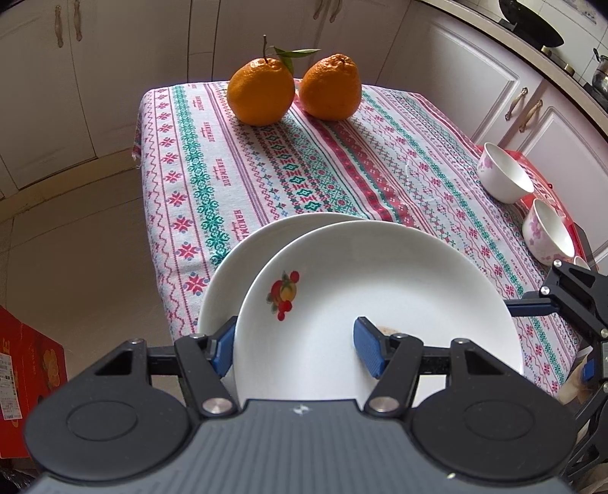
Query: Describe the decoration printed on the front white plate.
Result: It has a small cluster of red and yellow fruit with green leaves.
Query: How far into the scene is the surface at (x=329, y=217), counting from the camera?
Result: The depth is 19.8 cm.
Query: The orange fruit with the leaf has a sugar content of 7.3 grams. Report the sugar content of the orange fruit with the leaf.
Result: 7.3 grams
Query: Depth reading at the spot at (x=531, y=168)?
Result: The spot at (x=531, y=168) sits about 55.9 cm away.
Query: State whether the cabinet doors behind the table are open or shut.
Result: The cabinet doors are shut.
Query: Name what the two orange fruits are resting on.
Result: the patterned tablecloth
